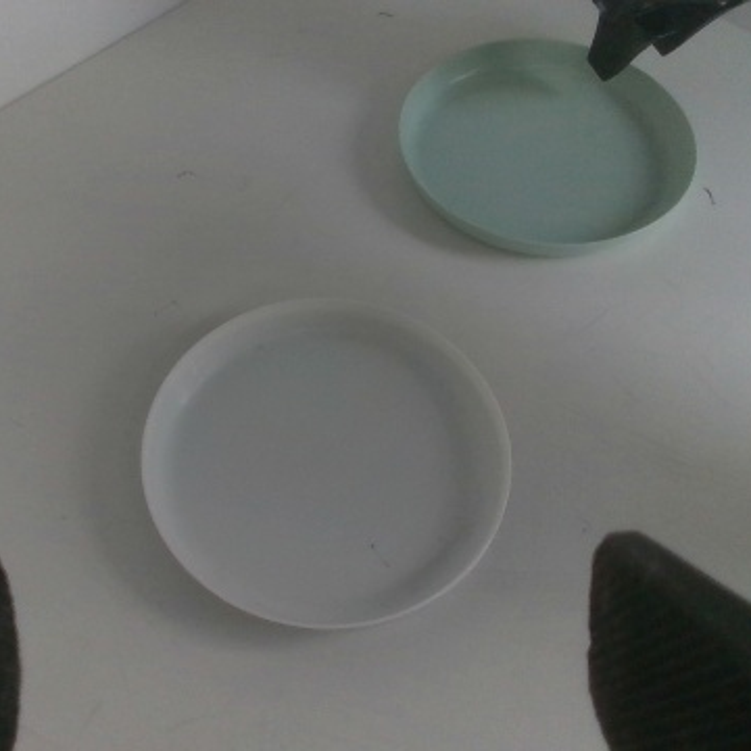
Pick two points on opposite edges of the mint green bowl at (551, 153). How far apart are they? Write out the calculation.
Real size ~ 19.2 cm
Edges: (401, 148), (693, 148)
Size in pixels = 693 - 401 = 292 px
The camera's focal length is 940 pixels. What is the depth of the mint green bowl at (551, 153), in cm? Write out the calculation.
Depth = focal length * real size / size in pixels = 940 * 19.2 / 292 = 61.8 cm
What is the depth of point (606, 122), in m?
0.674
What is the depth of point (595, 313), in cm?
57.1
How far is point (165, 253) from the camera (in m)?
0.618
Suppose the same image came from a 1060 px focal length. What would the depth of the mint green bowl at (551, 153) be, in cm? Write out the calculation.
Depth = focal length * real size / size in pixels = 1060 * 19.2 / 292 = 69.7 cm
